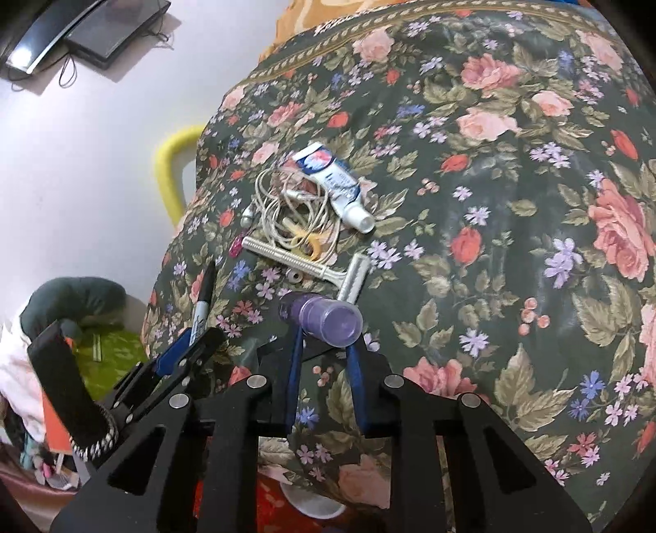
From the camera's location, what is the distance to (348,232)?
185 millimetres

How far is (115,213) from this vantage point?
0.68 meters

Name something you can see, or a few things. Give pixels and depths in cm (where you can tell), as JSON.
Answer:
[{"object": "purple-and-black tube", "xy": [328, 318], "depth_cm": 10.4}, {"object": "white bin", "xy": [312, 504]}, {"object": "floral bedspread", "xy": [512, 204], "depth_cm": 11.4}, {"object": "tangled earphone cable", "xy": [286, 213]}, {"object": "toothpaste tube", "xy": [336, 184], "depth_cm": 18.5}, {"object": "silver razor", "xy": [310, 266], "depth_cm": 19.0}]

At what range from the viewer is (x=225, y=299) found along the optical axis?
0.20 metres

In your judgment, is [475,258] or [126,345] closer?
[475,258]

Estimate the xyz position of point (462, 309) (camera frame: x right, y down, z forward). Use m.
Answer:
(0.077, 0.021, 0.120)

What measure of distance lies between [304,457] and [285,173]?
235 millimetres

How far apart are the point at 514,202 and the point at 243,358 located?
0.773 feet

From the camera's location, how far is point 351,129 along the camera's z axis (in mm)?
214

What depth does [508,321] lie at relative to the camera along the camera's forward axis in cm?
10.1

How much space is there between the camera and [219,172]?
36.2 centimetres

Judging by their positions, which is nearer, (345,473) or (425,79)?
(345,473)

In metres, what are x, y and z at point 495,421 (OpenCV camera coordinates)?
(0.052, 0.045, 0.051)

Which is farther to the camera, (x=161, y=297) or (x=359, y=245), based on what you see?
(x=161, y=297)

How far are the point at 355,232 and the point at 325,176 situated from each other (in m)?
0.05

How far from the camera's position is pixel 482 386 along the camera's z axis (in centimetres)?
9.9

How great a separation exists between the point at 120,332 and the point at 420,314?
0.99 metres

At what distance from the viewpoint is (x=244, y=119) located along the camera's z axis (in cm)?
34.3
